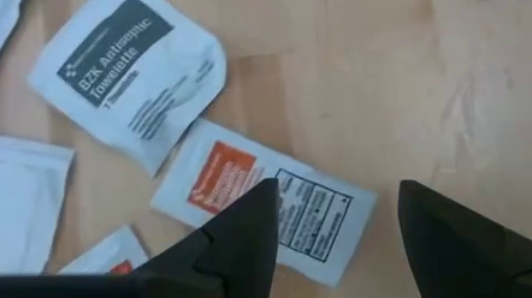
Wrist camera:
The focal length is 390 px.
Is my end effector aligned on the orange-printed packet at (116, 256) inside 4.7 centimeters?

No.

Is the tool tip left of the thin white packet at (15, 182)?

No.

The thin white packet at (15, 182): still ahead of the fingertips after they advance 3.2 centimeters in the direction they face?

No.

